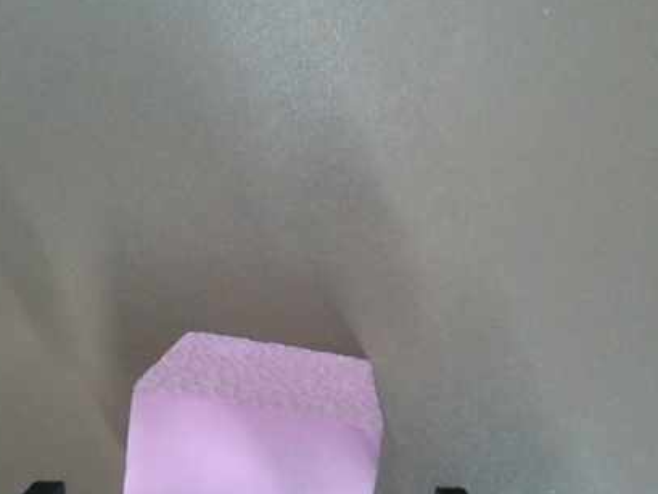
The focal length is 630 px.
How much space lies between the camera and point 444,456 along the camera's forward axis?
204 millimetres

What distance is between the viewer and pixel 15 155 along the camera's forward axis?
197 mm

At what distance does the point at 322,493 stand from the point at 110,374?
94 millimetres

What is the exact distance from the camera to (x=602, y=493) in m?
0.205

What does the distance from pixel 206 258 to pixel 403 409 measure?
8.1cm

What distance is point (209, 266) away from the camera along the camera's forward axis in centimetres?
20.0

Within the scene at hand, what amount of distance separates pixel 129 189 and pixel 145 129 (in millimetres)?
20

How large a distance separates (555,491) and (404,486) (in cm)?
4.9

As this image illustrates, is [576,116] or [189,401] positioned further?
[576,116]

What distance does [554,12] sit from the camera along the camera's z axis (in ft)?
0.636

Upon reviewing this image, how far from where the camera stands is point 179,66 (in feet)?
0.641

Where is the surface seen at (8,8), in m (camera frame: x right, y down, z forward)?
(-0.101, -0.075, 0.194)

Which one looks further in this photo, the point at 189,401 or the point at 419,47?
the point at 419,47

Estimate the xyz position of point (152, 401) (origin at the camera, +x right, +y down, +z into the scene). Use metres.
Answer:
(-0.042, 0.036, 0.142)

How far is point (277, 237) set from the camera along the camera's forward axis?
0.199 m

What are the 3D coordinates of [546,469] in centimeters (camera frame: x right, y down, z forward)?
(7.1, 7.3, 20.4)

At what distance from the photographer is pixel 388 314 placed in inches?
7.90

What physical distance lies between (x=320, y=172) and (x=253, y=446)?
0.295 ft

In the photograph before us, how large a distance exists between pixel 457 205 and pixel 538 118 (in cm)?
3.5

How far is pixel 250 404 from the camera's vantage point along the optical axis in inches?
5.69
